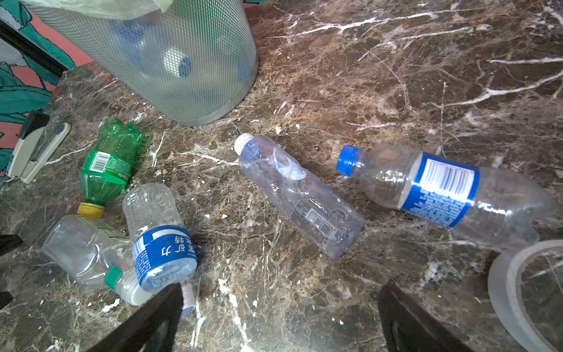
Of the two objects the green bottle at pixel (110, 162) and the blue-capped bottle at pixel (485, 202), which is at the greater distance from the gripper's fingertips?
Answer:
The green bottle
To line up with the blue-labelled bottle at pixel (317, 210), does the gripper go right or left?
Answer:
Right
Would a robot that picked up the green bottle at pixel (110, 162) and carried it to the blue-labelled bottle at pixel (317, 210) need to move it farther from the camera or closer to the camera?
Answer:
Closer
